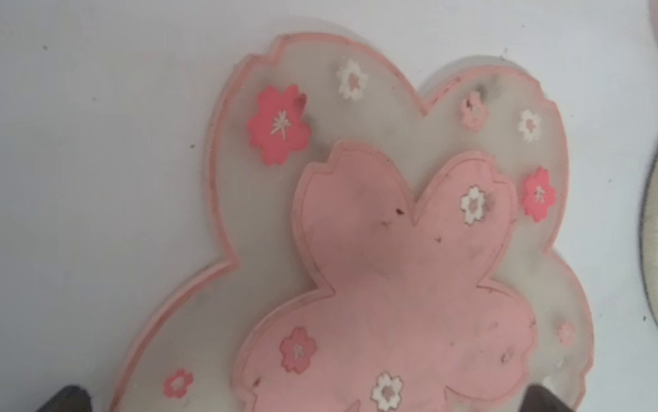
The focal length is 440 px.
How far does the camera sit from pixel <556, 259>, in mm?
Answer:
Approximately 158 millimetres.
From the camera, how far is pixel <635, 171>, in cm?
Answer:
Approximately 17.3 centimetres.
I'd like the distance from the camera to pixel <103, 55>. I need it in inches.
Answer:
Approximately 3.6 inches.
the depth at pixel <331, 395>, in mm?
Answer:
Approximately 126 millimetres.
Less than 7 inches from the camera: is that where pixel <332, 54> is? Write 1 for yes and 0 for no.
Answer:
1
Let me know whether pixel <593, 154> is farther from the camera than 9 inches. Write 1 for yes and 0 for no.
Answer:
0
